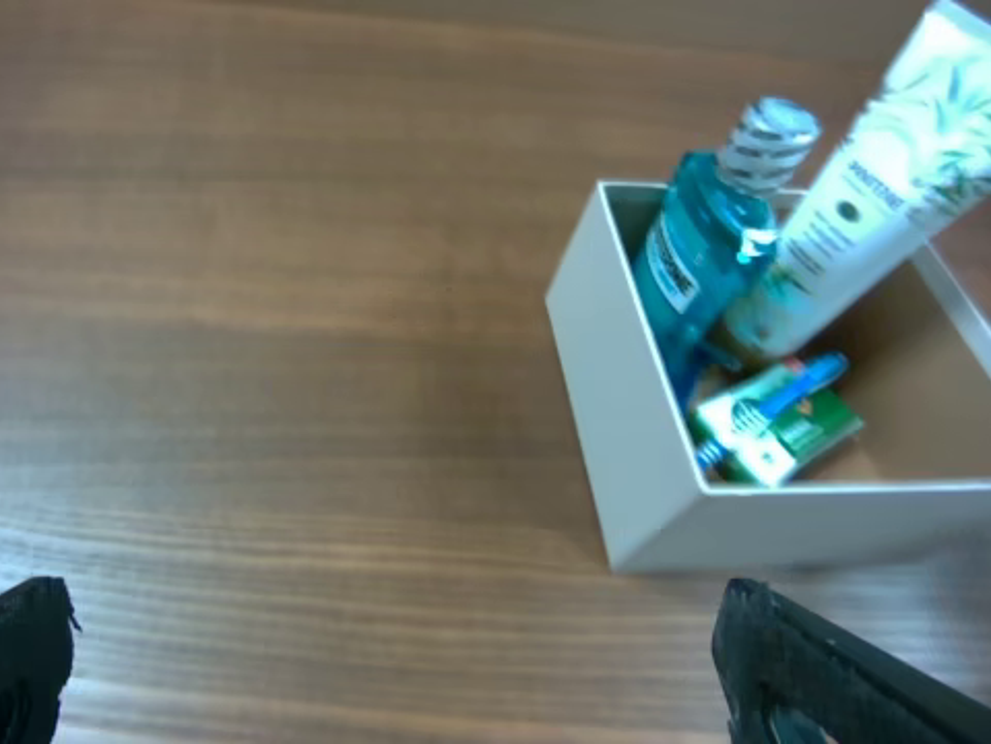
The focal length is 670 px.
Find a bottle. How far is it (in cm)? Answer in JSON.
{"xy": [707, 257], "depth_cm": 32.3}
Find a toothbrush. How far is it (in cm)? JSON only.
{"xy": [752, 414], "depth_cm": 37.6}
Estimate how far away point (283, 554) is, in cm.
33.7
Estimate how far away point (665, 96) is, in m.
0.60
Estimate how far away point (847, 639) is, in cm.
7.2
